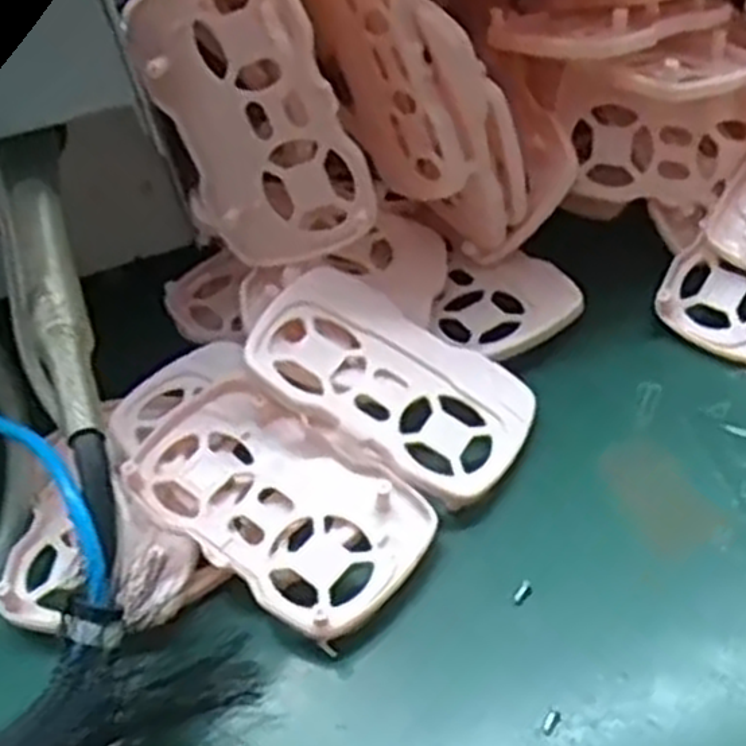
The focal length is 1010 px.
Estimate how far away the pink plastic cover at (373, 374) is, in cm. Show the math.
Edges: (269, 302), (516, 462)
Real size ≈ 9.2 cm
Apparent size = sqrt((516 - 269)^2 + (462 - 302)^2) = 294 px
Distance from the camera = focal length * real size / apparent size = 1010 * 9.2 / 294 = 31.6 cm
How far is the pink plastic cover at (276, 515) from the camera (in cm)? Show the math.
Edges: (165, 414), (393, 596)
Real size ≈ 8.6 cm
Apparent size = sqrt((393 - 165)^2 + (596 - 414)^2) = 292 px
Distance from the camera = focal length * real size / apparent size = 1010 * 8.6 / 292 = 29.7 cm
